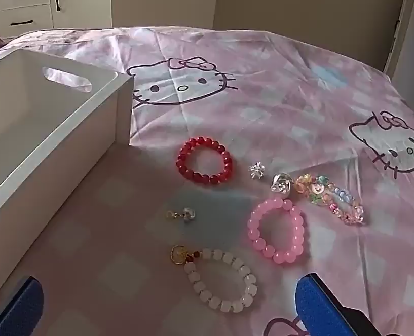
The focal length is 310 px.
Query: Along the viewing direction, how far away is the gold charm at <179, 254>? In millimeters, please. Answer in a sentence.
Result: The gold charm at <179, 254> has a depth from the camera of 280 millimeters.
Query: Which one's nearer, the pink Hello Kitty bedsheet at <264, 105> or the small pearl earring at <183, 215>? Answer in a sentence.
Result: Between the pink Hello Kitty bedsheet at <264, 105> and the small pearl earring at <183, 215>, the one closer to the camera is the small pearl earring.
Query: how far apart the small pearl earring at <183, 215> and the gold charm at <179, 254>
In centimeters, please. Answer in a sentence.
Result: The small pearl earring at <183, 215> and the gold charm at <179, 254> sit about 4.3 centimeters from each other.
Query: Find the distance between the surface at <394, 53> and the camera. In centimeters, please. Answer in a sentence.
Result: From the viewpoint of this photo, the surface at <394, 53> is 118.2 centimeters away.
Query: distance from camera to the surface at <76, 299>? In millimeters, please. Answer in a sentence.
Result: The camera sees the surface at <76, 299> at a depth of 231 millimeters.
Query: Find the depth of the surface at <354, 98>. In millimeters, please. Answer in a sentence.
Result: The surface at <354, 98> lies at roughly 517 millimeters from the camera.
